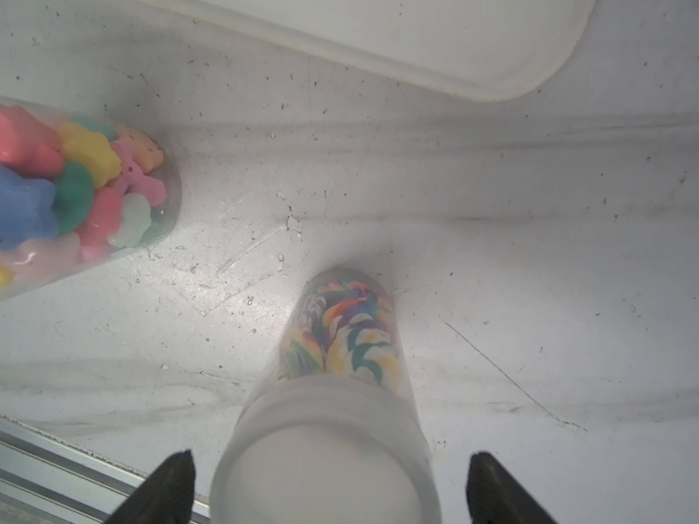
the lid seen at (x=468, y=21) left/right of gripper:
Right.
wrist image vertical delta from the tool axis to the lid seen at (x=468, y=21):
Up: 10.7 cm.
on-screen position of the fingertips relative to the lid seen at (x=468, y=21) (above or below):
Below.
